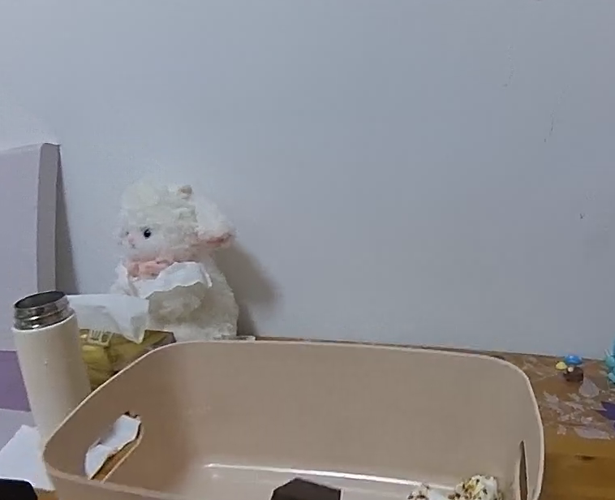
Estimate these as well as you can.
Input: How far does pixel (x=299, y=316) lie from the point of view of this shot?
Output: approx. 78.9 cm
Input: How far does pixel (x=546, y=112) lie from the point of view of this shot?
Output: approx. 64.5 cm
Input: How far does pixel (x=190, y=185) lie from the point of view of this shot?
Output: approx. 78.6 cm
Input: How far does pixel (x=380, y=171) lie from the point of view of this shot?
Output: approx. 71.6 cm
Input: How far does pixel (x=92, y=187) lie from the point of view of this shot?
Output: approx. 82.7 cm
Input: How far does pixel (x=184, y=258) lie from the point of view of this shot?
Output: approx. 70.4 cm
